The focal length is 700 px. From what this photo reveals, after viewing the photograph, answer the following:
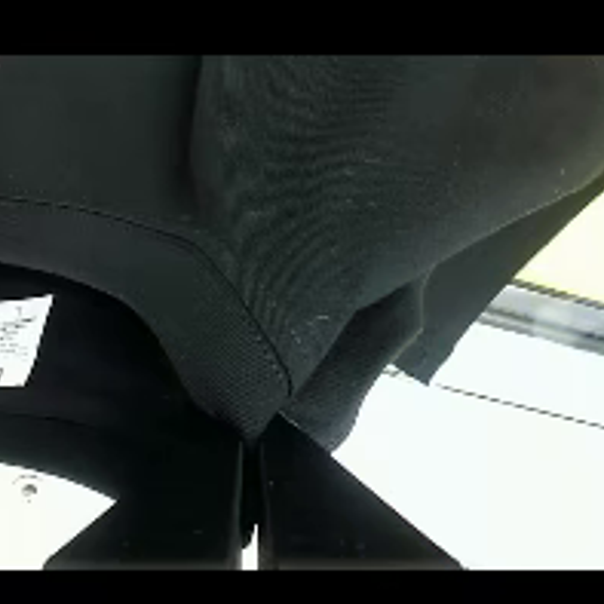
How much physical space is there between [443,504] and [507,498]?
3.8cm

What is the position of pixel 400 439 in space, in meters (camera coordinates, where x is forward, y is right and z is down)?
(0.406, 0.056, 0.080)

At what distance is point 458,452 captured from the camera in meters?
0.41

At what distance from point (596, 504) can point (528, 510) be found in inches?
1.52

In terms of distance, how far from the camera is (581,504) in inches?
16.68

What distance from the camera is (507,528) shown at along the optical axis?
0.43 meters

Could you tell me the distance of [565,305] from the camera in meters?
0.40

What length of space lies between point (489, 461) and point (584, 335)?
0.290 feet

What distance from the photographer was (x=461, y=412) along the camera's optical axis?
0.40m

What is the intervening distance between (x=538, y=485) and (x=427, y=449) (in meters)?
0.07

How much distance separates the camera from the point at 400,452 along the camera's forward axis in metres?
0.41

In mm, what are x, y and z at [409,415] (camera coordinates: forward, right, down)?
(403, 61, 65)

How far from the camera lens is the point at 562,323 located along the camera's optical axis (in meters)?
0.41

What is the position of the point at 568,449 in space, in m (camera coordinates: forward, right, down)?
(0.413, 0.153, 0.085)

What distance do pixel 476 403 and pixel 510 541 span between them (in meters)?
0.10

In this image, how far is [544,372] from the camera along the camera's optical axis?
1.311ft

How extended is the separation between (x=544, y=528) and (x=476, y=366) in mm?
116

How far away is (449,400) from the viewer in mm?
401
